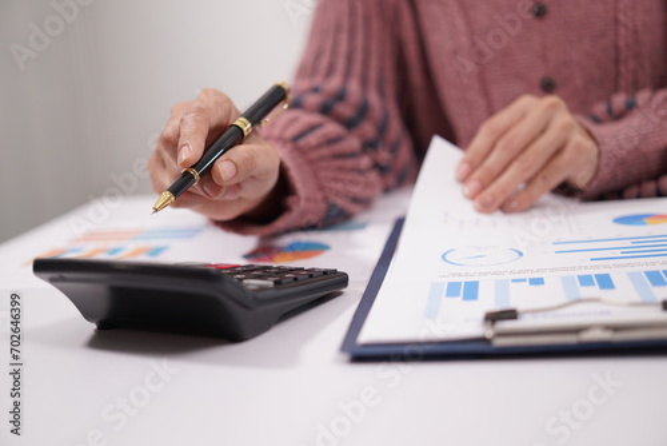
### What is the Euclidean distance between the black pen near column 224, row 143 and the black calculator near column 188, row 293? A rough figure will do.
About 15 cm

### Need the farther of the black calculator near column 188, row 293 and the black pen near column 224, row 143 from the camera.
The black pen

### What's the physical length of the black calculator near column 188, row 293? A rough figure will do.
About 17 cm

